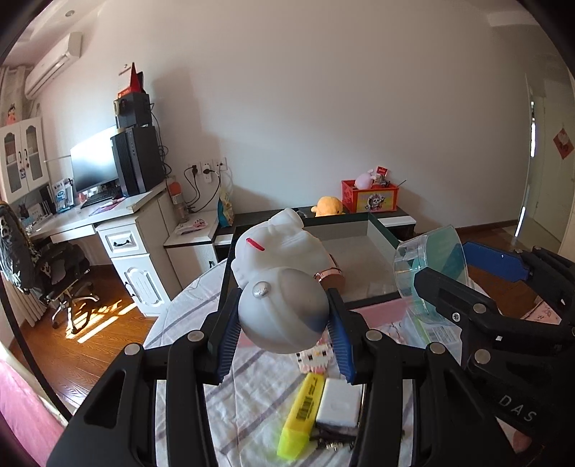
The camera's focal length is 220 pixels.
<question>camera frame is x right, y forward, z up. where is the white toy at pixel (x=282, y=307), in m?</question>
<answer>(0.000, 0.084, -0.028)</answer>
